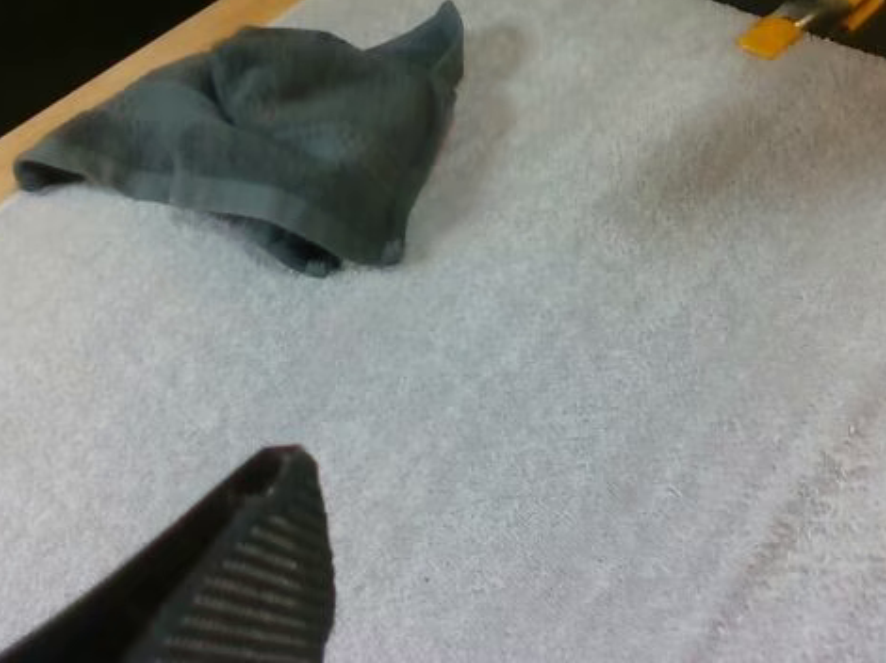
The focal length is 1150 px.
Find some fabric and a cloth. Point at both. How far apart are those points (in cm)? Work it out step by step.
Fabric: at (696, 343), depth ≈ 50.7 cm
Cloth: at (298, 134), depth ≈ 54.2 cm
Offset across the image ≈ 20.8 cm
Depth offset = 54.2 - 50.7 = 3.5 cm
Straight-line distance = √(offset across the image² + depth offset²) = √(20.8² + 3.5²) = 21.1 cm
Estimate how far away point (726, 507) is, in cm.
45.0
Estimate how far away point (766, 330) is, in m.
0.512
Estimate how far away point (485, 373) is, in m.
0.496
